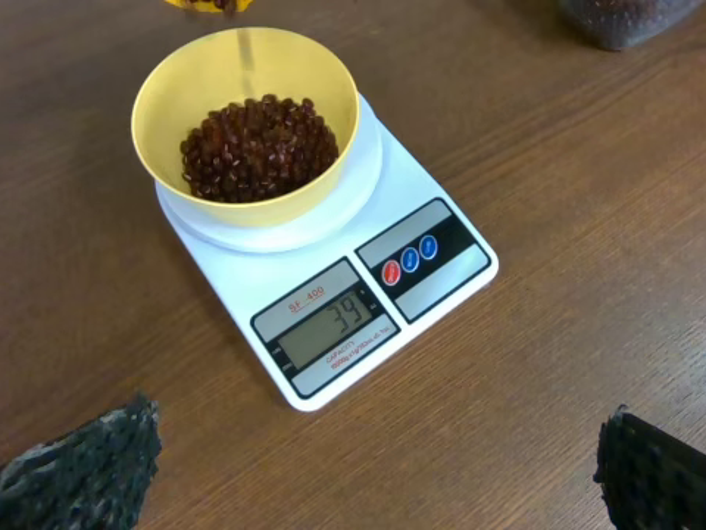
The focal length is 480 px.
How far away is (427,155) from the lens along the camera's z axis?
0.35 m

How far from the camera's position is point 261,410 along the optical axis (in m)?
0.28

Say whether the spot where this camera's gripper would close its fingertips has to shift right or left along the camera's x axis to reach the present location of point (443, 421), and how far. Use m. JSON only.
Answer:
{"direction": "right", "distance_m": 0.047}

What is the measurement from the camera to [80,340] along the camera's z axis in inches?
11.62

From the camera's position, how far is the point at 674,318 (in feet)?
0.96

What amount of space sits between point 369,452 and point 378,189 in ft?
0.52

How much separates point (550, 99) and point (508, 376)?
227 mm

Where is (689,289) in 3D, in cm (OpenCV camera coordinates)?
(22.5, 1.6, 30.2)

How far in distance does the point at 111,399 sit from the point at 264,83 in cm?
20.9

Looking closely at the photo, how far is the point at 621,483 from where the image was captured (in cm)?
8.9

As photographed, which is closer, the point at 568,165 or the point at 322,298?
the point at 322,298

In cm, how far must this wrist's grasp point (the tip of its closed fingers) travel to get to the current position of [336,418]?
18.7

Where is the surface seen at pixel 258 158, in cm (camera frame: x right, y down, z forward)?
(-5.5, -6.2, 28.4)

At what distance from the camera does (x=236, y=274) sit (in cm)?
28.4

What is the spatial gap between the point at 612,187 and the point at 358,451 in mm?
255

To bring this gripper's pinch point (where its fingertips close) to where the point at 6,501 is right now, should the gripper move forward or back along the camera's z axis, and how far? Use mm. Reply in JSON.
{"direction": "back", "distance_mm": 33}

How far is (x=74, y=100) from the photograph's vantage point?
14.71 inches

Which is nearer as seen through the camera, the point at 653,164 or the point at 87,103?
the point at 653,164

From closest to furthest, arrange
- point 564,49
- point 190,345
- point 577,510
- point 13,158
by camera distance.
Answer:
1. point 577,510
2. point 190,345
3. point 13,158
4. point 564,49

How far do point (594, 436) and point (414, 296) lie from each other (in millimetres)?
133

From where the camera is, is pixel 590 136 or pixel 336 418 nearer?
pixel 336 418

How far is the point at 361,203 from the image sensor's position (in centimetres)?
29.5

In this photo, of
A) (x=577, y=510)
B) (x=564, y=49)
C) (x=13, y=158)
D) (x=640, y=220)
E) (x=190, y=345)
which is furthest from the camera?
(x=564, y=49)

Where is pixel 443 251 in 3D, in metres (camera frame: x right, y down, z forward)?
(0.057, -0.009, 0.295)

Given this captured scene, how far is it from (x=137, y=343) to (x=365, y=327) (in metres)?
0.14

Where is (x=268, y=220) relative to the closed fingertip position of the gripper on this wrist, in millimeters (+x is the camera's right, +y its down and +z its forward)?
(-51, -58, 168)

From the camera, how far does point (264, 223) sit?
0.868ft
